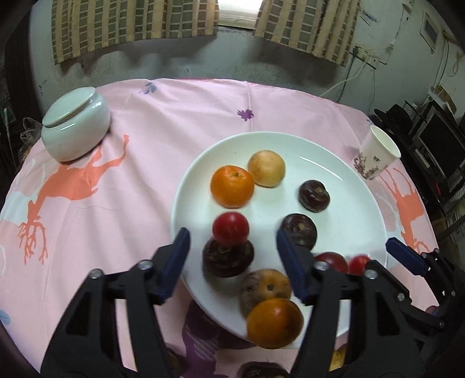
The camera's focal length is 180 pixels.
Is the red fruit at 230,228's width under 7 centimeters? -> Yes.
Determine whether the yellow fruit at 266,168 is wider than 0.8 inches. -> Yes.
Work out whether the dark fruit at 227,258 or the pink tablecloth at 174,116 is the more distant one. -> The pink tablecloth.
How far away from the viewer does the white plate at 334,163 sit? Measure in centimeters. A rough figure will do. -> 23 centimeters.
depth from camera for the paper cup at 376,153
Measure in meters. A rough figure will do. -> 0.21 meters.
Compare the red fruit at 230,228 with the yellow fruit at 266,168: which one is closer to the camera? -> The red fruit.
